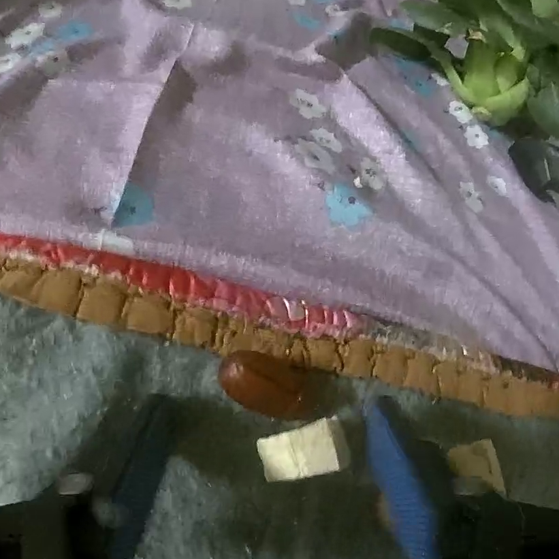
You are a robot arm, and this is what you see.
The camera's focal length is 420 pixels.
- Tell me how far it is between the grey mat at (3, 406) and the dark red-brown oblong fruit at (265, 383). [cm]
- 8.2 centimeters
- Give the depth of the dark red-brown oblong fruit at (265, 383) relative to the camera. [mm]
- 121 millimeters
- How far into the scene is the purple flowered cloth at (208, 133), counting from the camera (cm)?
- 17.9 centimeters
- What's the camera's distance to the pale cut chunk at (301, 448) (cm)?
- 10.6 centimeters
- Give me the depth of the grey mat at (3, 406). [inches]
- 4.2 inches
